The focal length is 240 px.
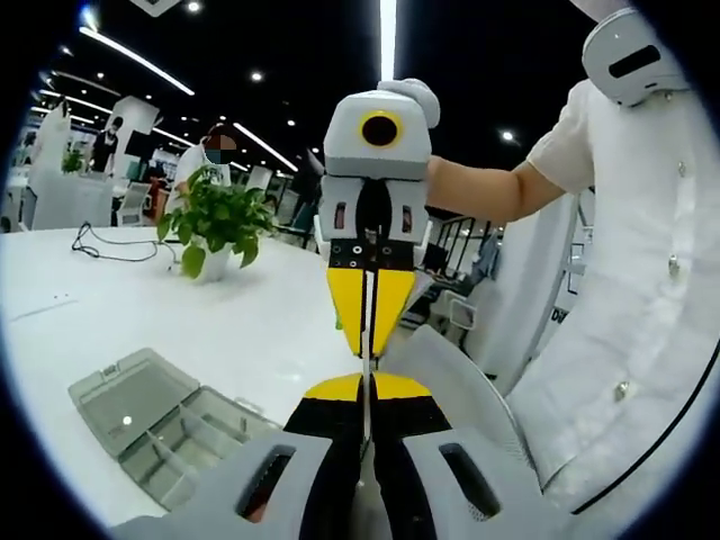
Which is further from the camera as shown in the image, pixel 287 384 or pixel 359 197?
pixel 287 384

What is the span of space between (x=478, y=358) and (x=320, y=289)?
1.969 meters

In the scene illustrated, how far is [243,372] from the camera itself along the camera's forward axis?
0.309m

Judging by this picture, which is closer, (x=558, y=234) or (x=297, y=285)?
(x=297, y=285)

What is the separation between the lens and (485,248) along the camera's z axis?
2.807 meters

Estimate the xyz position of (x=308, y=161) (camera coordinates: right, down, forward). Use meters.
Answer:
(-0.511, -0.968, 1.945)

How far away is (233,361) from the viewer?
1.060 feet

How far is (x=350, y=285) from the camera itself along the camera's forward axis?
0.124 metres

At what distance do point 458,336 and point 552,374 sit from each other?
2.764m

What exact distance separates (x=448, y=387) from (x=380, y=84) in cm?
33.2

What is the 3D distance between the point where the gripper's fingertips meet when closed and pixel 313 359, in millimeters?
350

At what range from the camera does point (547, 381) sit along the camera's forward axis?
14.0cm

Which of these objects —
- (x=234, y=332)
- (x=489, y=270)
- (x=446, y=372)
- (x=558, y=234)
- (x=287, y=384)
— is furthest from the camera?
(x=489, y=270)

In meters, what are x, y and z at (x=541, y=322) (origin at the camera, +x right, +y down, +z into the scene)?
(1.130, 0.344, 1.185)

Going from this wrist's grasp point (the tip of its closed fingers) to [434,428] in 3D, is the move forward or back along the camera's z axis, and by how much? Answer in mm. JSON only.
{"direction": "back", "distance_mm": 55}

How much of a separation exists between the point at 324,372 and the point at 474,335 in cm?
244.3

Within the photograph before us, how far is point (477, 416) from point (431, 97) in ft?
0.980

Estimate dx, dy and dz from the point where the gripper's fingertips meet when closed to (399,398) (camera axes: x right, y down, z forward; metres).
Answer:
(0.010, -0.008, -0.034)

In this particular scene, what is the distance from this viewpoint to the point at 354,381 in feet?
0.325

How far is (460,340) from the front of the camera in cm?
258.4

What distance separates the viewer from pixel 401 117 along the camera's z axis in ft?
0.414

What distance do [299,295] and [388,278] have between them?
684 millimetres

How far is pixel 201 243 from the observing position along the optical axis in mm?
512

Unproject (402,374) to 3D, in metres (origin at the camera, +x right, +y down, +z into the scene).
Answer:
(0.059, 0.168, 0.348)

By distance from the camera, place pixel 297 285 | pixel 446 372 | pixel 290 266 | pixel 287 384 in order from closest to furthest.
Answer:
pixel 446 372 → pixel 287 384 → pixel 297 285 → pixel 290 266

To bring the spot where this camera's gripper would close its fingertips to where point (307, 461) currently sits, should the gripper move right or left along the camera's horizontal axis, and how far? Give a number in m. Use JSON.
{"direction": "left", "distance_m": 0.018}

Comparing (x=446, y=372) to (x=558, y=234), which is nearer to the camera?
(x=446, y=372)
